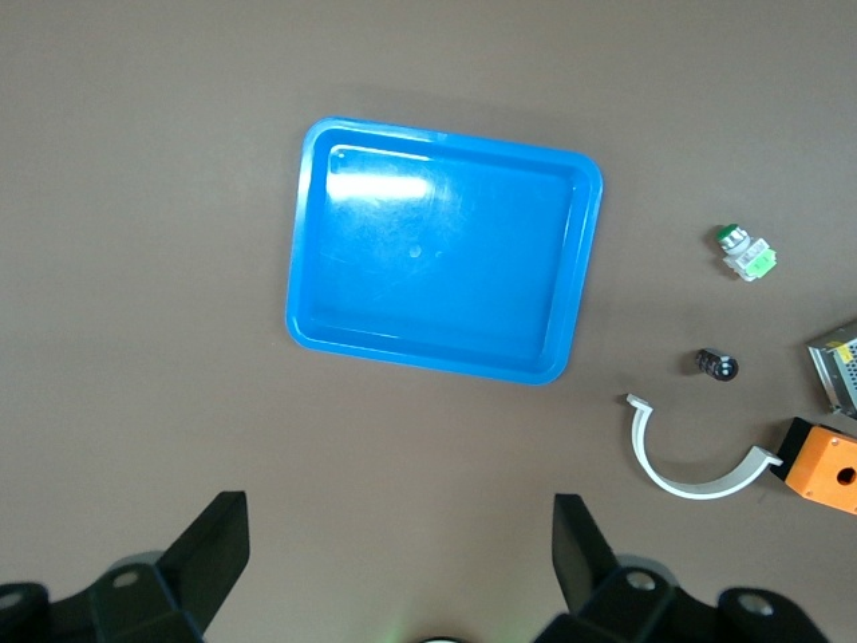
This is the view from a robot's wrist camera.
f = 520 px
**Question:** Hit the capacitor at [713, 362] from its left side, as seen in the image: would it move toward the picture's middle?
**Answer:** no

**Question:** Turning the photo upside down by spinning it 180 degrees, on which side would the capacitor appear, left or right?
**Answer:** left

